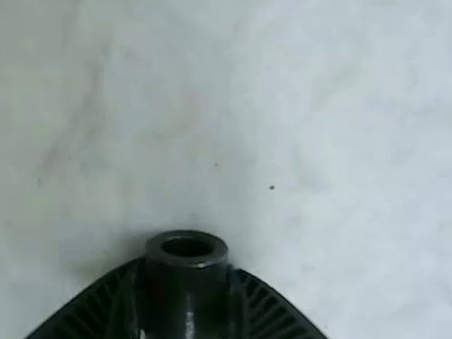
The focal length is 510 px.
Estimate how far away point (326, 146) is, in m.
0.112
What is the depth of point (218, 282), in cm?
11.0
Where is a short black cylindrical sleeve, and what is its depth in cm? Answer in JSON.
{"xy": [185, 337], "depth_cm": 11.1}
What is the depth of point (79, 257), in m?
0.119
